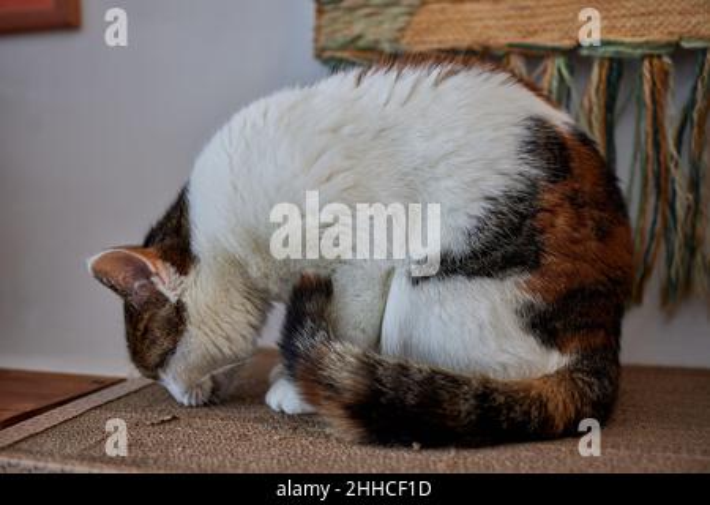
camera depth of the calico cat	26.9 in
